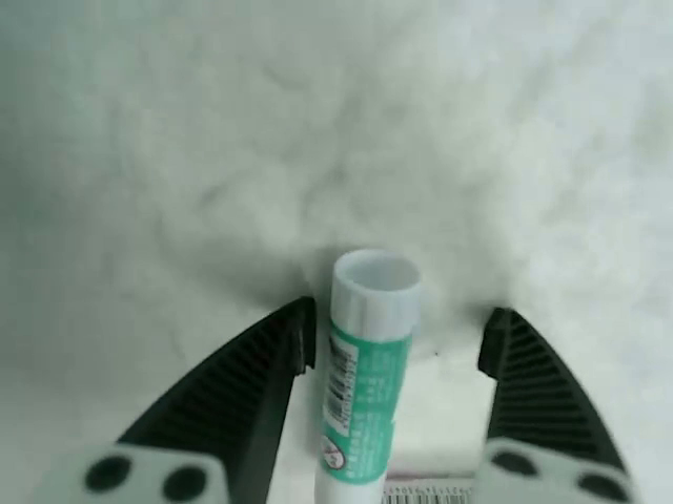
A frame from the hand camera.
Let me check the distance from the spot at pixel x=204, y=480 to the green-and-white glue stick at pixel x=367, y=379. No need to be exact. 2 inches or so.
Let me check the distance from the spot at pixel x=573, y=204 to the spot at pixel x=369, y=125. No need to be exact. 2 inches or so.
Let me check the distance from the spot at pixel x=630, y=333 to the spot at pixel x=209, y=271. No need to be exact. 5 inches or so.
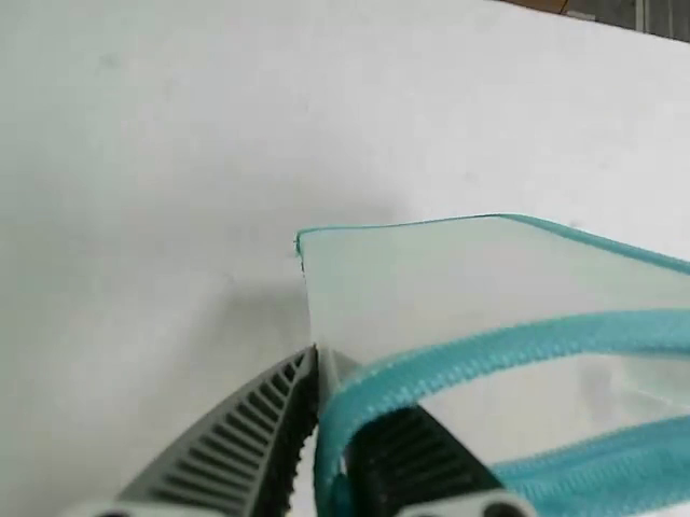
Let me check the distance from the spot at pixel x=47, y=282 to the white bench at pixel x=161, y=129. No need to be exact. 6 inches or so.
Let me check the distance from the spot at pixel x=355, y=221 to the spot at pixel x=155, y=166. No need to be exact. 6 inches or so.
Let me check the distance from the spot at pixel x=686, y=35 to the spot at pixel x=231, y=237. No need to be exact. 68 inches or so.
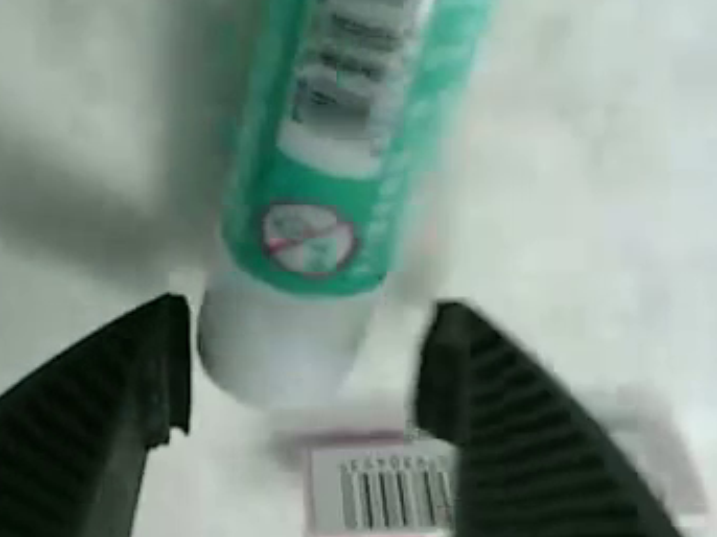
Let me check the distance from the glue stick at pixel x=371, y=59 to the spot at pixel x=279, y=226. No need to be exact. 1 inch or so.
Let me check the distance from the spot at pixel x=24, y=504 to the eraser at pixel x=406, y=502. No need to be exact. 3 inches or so.
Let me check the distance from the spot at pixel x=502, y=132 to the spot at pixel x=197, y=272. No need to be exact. 2 inches or so.
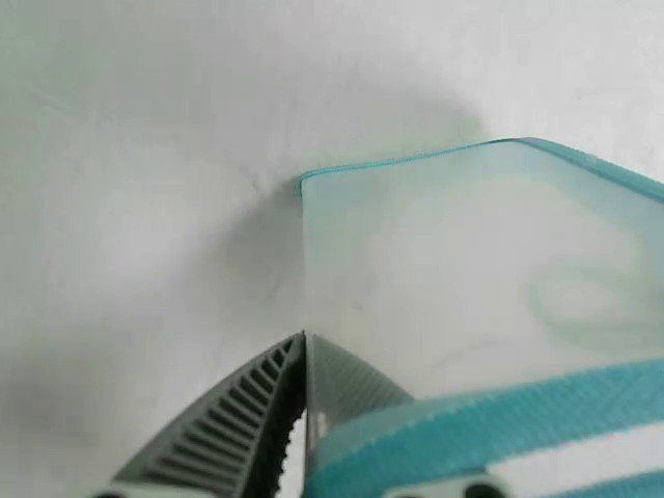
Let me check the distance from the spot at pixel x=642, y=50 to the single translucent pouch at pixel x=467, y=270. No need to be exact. 8 inches or so.
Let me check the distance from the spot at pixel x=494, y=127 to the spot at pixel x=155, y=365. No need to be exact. 10 inches or so.
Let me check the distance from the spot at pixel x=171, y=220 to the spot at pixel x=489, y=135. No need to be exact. 8 inches or so.
